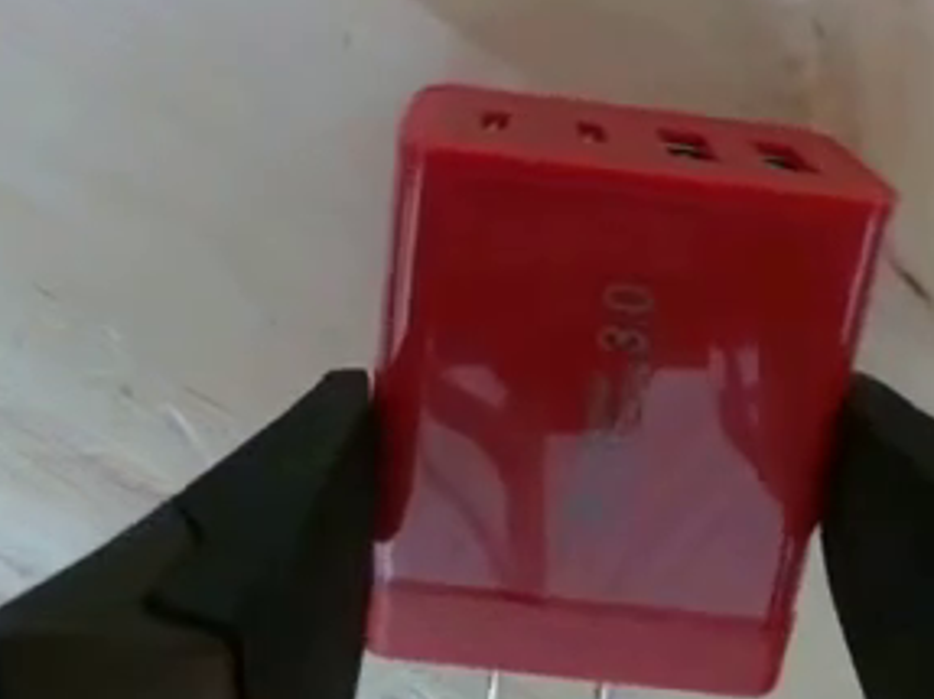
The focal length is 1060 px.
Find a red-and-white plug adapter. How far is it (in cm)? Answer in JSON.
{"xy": [632, 271], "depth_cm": 9.1}
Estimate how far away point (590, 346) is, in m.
0.093
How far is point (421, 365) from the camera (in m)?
0.093
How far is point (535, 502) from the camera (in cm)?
9.8
